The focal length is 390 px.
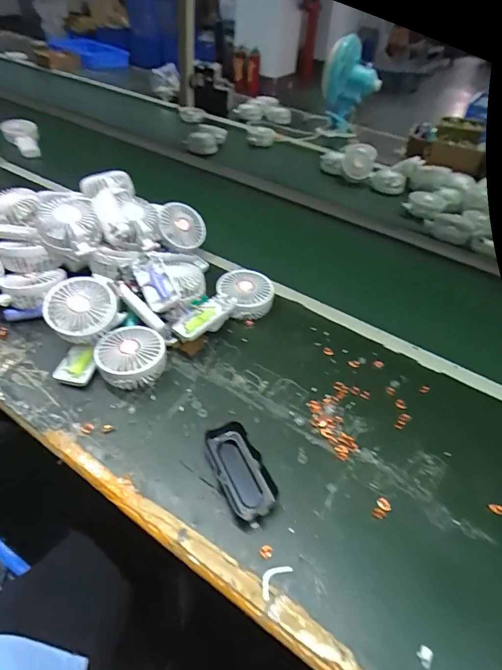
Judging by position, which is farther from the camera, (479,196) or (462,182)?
(462,182)

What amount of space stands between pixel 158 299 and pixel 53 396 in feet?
0.61

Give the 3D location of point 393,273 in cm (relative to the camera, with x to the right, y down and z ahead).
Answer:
(29.6, -12.6, 80.0)

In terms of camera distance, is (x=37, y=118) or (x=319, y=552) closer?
(x=319, y=552)

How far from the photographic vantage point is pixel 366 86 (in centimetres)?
121.9

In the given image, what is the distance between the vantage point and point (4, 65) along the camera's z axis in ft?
5.29

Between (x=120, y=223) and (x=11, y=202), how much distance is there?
19.9 centimetres

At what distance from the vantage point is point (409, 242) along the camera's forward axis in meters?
0.82

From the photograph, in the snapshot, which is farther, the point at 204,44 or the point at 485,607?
the point at 204,44

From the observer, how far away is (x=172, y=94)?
4.555 ft

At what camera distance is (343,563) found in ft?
1.26

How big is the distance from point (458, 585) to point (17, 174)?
114.4 cm

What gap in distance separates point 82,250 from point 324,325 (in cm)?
38.2

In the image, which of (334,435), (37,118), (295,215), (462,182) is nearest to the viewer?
(334,435)

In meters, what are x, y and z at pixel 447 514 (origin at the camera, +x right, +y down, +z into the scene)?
(0.215, 0.196, 0.422)

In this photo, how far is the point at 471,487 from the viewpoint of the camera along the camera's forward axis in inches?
17.49

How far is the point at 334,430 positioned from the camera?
484 mm

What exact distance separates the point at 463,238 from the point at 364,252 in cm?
21.9

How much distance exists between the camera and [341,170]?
1.02 m

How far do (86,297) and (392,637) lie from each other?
0.50m

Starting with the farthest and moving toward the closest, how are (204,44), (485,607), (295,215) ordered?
(204,44), (295,215), (485,607)

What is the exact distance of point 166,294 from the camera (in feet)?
1.78

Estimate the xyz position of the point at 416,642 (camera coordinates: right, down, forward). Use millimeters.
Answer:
(148, 275, 346)
